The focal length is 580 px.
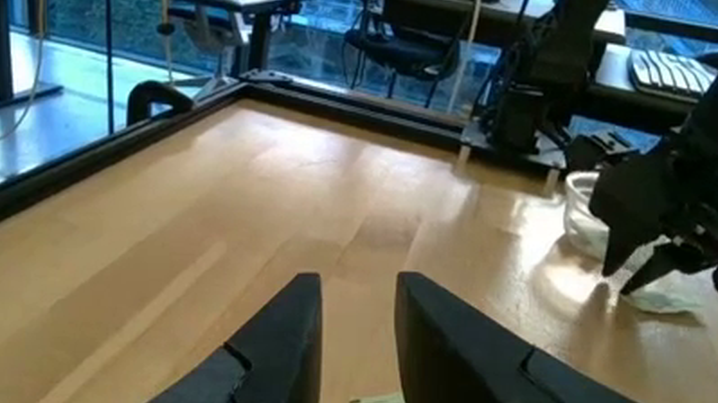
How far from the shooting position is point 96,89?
3021 millimetres

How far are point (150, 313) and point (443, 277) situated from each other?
0.23 meters

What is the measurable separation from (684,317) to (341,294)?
0.927 ft

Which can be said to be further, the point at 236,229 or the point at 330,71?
the point at 330,71

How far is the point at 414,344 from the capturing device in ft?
0.30

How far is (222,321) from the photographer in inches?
14.17

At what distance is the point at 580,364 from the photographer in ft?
1.33

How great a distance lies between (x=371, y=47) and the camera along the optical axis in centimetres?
230.6

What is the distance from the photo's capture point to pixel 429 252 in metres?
0.50

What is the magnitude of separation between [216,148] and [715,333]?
469mm

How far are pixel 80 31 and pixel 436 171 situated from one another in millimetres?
3236

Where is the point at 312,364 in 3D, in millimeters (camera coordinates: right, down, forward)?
(-6, 22, 78)

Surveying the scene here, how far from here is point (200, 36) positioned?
2.57 m

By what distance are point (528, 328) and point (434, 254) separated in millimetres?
100

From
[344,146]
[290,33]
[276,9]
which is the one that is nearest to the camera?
[344,146]

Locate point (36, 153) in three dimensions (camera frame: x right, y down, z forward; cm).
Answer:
(-132.3, -19.6, 224.8)

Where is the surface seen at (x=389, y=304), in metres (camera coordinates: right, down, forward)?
(0.020, 0.073, 0.418)

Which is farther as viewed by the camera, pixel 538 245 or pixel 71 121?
pixel 71 121

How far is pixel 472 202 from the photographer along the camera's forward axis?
616 millimetres

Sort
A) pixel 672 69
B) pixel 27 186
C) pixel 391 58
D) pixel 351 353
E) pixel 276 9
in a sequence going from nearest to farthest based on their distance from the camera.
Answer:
pixel 351 353
pixel 27 186
pixel 672 69
pixel 276 9
pixel 391 58

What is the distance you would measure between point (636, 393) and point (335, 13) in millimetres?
2786

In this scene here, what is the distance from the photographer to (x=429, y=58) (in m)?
2.23

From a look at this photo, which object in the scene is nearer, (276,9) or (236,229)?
(236,229)
